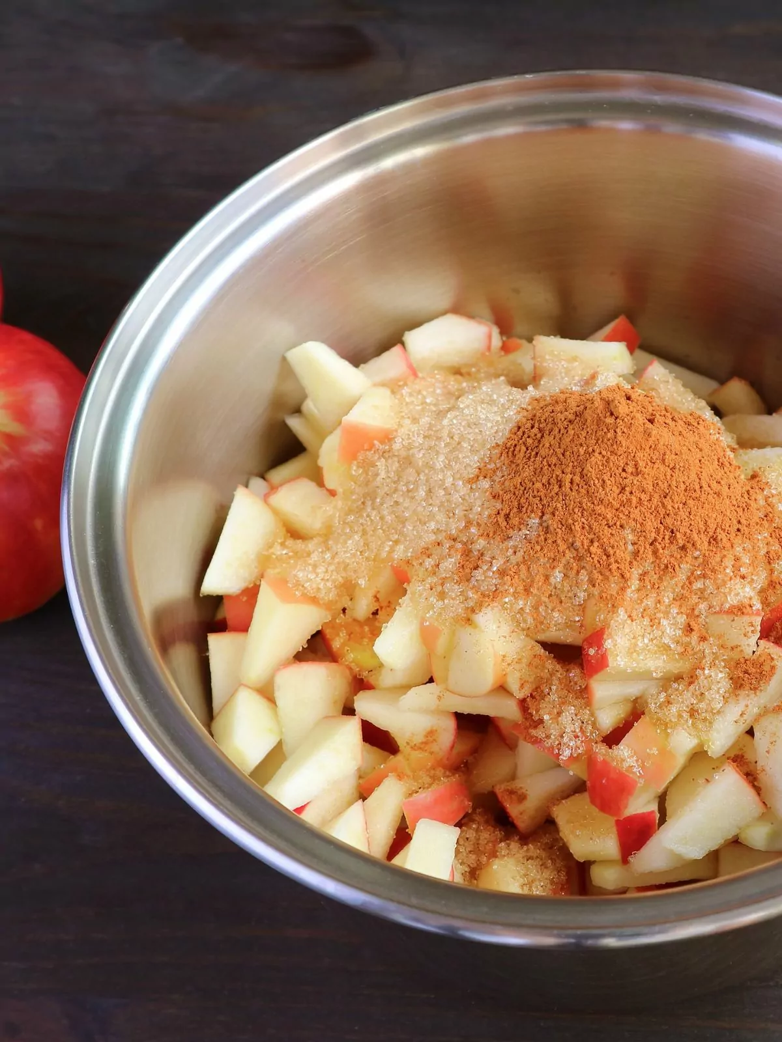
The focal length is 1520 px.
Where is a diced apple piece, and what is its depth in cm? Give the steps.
Location: (651, 878)
Edges: (590, 876), (717, 869)
Size in pixels = √((717 − 590)² + (876 − 869)²) = 127 px
Real size ≈ 2.5 cm
Distance from the camera = focal length × real size ÷ size in pixels = 1520 × 2.5 ÷ 127 = 29.9 cm
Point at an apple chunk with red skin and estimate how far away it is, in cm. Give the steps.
Location: (702, 822)
Edges: (634, 871), (751, 784)
Size in pixels = √((751 − 634)² + (871 − 784)²) = 146 px
Real size ≈ 2.8 cm
Distance from the camera = focal length × real size ÷ size in pixels = 1520 × 2.8 ÷ 146 = 29.2 cm
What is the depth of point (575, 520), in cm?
31.0
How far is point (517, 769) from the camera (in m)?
0.32
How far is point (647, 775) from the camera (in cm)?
29.7
